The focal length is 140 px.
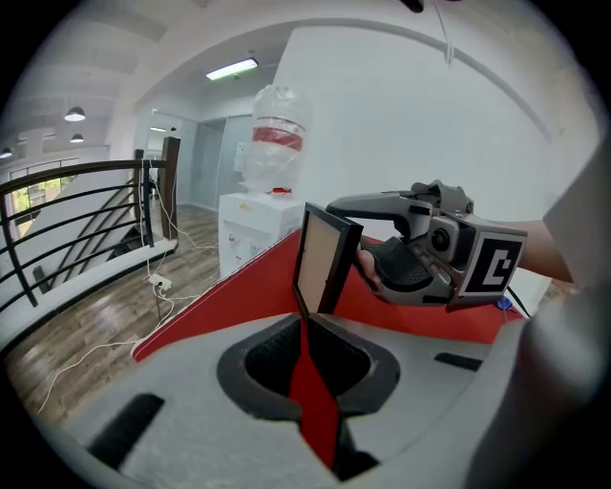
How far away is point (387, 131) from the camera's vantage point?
564 mm

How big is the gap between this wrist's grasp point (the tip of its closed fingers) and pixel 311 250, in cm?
9.2

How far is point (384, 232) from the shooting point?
2.356ft

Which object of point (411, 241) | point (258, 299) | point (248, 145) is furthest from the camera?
point (248, 145)

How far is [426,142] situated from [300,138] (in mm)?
653

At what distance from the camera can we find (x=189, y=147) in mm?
2972

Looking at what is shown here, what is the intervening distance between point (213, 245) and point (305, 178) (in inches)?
66.92

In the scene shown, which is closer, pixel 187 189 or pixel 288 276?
pixel 288 276

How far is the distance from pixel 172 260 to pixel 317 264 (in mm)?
1876

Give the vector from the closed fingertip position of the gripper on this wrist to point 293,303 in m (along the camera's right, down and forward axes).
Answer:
(-0.029, 0.042, 0.113)

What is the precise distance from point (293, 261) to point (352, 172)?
58.7cm

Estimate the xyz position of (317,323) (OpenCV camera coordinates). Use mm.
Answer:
(8, 56, 94)

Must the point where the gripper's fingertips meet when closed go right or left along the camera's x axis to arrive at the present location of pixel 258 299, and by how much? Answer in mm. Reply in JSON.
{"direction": "left", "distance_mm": 84}

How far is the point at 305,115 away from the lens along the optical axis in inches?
18.43

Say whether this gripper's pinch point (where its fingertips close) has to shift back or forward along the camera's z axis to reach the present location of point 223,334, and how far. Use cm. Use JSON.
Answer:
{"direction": "back", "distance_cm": 3.9}

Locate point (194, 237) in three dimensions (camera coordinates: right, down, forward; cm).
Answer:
(-170.8, -10.6, 186.8)

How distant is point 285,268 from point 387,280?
0.742 feet

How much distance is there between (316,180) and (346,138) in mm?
275

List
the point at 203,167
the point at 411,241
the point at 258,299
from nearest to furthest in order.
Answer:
the point at 411,241
the point at 258,299
the point at 203,167

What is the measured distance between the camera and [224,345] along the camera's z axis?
0.061 m

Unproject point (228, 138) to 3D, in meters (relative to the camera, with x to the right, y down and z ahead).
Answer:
(-1.902, -2.573, 2.801)

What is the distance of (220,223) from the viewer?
1.870ft

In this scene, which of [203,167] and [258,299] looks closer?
[258,299]

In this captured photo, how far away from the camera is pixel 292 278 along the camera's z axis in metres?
0.277

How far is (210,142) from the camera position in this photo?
2.940 metres

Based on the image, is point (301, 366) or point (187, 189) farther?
point (187, 189)

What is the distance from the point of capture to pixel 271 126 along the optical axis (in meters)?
0.432
